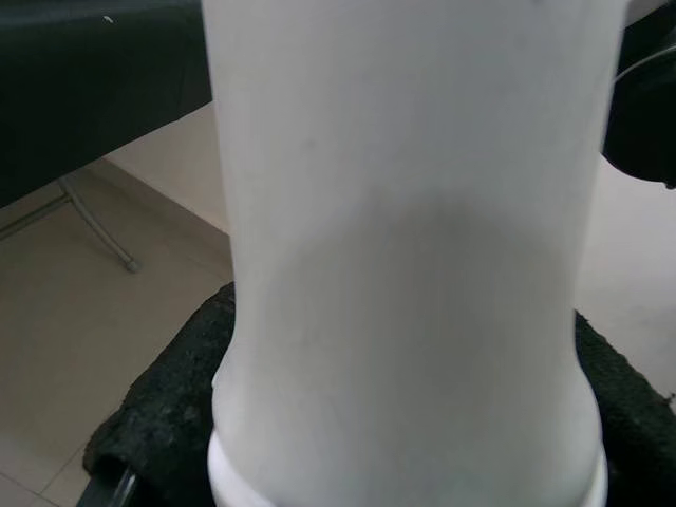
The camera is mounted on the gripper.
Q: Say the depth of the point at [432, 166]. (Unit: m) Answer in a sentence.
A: The point at [432, 166] lies at roughly 0.056 m from the camera.
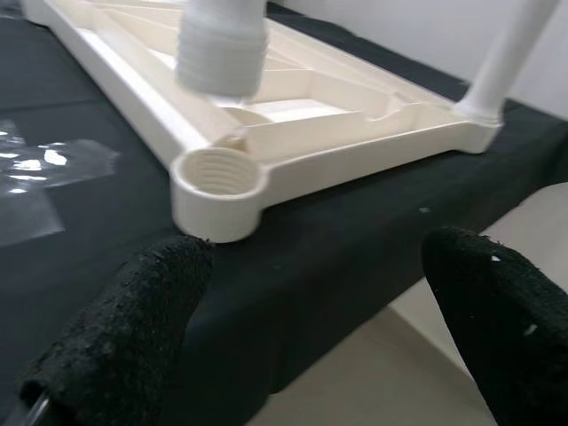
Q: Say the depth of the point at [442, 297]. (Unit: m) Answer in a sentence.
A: The point at [442, 297] lies at roughly 0.091 m from the camera.
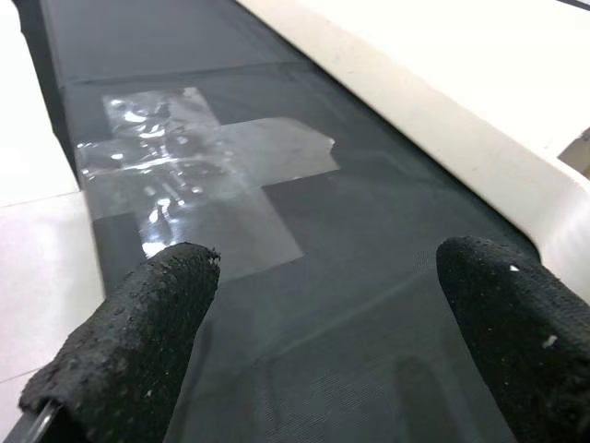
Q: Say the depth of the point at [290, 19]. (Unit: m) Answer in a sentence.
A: The point at [290, 19] lies at roughly 0.334 m from the camera.
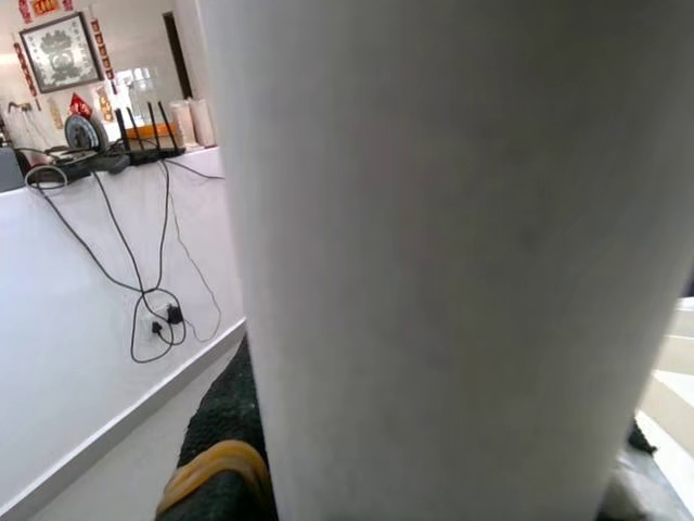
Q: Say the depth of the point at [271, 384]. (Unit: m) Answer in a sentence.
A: The point at [271, 384] lies at roughly 0.061 m from the camera.
